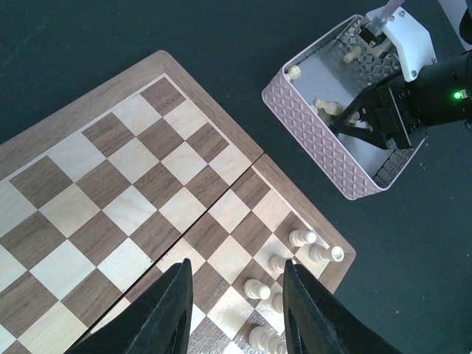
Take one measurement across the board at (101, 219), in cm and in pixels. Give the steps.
Actual size ~ 14.1 cm
Endpoints: (18, 136), (149, 268)
Size in pixels = sqrt((149 - 18)**2 + (268 - 136)**2) = 186 px
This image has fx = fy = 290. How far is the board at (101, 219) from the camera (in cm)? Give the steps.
Depth = focal length * actual size / size in pixels = 290 * 14.1 / 186 = 22.0 cm
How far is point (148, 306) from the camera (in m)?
0.06
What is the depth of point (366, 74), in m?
0.41
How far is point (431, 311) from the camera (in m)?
0.34
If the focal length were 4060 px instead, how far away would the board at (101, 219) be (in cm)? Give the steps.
Depth = focal length * actual size / size in pixels = 4060 * 14.1 / 186 = 307.8 cm
